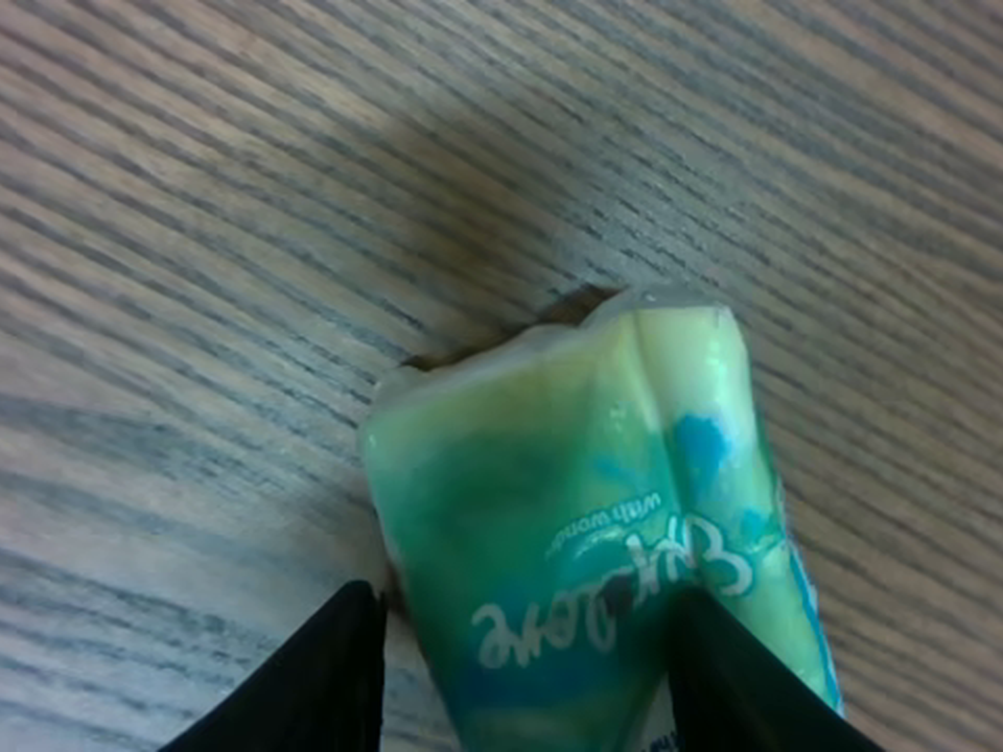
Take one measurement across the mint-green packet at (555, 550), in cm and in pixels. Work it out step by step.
Real span ≈ 5.0 cm
Edges: (404, 593), (780, 488)
Span in pixels = sqrt((780 - 404)^2 + (593 - 488)^2) = 390 px
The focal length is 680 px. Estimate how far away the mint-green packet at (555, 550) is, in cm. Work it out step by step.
Distance = focal length * real span / span in pixels = 680 * 5.0 / 390 = 8.7 cm
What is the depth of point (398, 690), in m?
0.105
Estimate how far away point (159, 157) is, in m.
0.094
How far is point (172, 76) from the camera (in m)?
0.093
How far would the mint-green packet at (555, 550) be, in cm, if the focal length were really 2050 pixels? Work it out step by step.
Distance = focal length * real span / span in pixels = 2050 * 5.0 / 390 = 26.3 cm
